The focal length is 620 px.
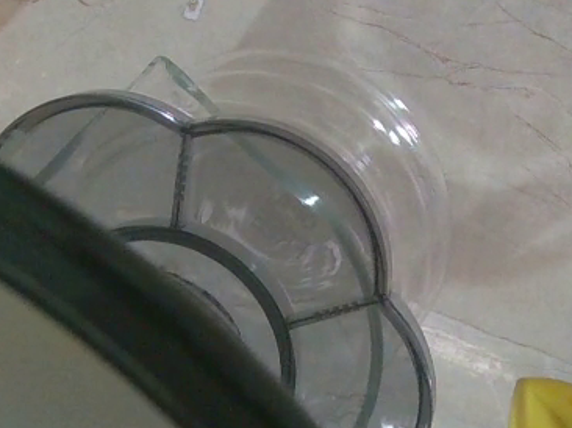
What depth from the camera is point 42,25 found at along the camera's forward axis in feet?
0.685

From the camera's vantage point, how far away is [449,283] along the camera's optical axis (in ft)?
0.657

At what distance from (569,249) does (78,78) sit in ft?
0.561

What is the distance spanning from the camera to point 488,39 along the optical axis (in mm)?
179

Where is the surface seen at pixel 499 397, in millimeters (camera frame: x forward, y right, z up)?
(206, 72, -62)

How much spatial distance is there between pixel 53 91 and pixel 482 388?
0.584 ft

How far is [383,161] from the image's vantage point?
195 millimetres

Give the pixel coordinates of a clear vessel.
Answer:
[252, 242]

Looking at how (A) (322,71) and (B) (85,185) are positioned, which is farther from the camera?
(A) (322,71)

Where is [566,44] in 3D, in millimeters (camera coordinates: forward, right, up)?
(174, 83, 50)

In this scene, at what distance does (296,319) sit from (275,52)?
4.43 inches

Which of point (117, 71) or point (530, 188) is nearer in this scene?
point (530, 188)

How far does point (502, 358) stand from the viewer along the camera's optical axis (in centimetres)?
20.3

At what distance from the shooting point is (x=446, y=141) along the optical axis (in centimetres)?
18.9

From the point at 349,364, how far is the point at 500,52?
4.59 inches

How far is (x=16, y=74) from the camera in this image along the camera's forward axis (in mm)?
215

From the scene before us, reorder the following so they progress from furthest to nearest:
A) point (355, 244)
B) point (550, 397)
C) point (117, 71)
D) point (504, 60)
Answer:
point (117, 71) > point (504, 60) > point (355, 244) > point (550, 397)

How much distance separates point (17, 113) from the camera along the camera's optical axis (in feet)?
0.718
